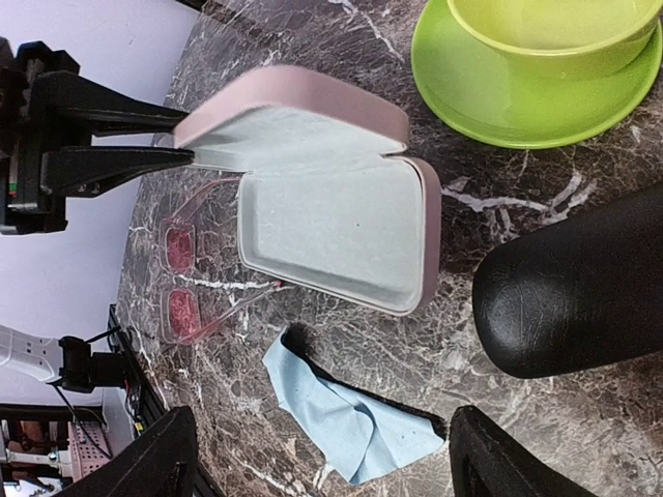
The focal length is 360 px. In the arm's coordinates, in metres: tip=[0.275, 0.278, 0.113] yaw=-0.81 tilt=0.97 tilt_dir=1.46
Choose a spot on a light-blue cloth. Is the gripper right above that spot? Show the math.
Light-blue cloth: pixel (367, 439)
Spot straight below the gripper: (461, 381)
Error right in the picture ~ -0.058 m
Error up in the picture ~ -0.039 m
Picture right, in the arm's axes = (cos(yaw), sin(yaw)) = (cos(-0.81), sin(-0.81)) = (0.689, -0.724)
Picture up, in the arm's axes = (-sin(yaw), cos(yaw)) = (0.724, 0.689)
Move = error right * picture right + error up * picture up = -0.058 * (0.689, -0.724) + (-0.039) * (0.724, 0.689) = (-0.068, 0.015) m
Target = tip + move = (0.275, 0.278) + (-0.068, 0.015) = (0.207, 0.293) m
Length of the move = sqrt((-0.068)**2 + 0.015**2) = 0.070 m
Lined up (within 0.02 m)? 0.070 >= 0.02, so no
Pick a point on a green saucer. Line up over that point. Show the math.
Green saucer: pixel (493, 103)
Spot straight below the gripper: (461, 381)
Error right in the picture ~ 0.040 m
Error up in the picture ~ 0.145 m
Picture right, in the arm's axes = (cos(yaw), sin(yaw)) = (cos(-0.81), sin(-0.81)) = (0.689, -0.724)
Picture up, in the arm's axes = (-sin(yaw), cos(yaw)) = (0.724, 0.689)
Move = error right * picture right + error up * picture up = 0.040 * (0.689, -0.724) + 0.145 * (0.724, 0.689) = (0.133, 0.071) m
Target = tip + move = (0.275, 0.278) + (0.133, 0.071) = (0.408, 0.349) m
Length of the move = sqrt(0.133**2 + 0.071**2) = 0.151 m
Lined up before the move (within 0.02 m)? 0.151 >= 0.02, so no
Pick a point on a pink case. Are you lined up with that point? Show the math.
Pink case: pixel (339, 214)
Spot straight below the gripper: (461, 381)
Error right in the picture ~ -0.047 m
Error up in the picture ~ 0.092 m
Picture right, in the arm's axes = (cos(yaw), sin(yaw)) = (cos(-0.81), sin(-0.81)) = (0.689, -0.724)
Picture up, in the arm's axes = (-sin(yaw), cos(yaw)) = (0.724, 0.689)
Move = error right * picture right + error up * picture up = -0.047 * (0.689, -0.724) + 0.092 * (0.724, 0.689) = (0.034, 0.097) m
Target = tip + move = (0.275, 0.278) + (0.034, 0.097) = (0.309, 0.375) m
Length of the move = sqrt(0.034**2 + 0.097**2) = 0.103 m
Lined up (within 0.02 m)? 0.103 >= 0.02, so no
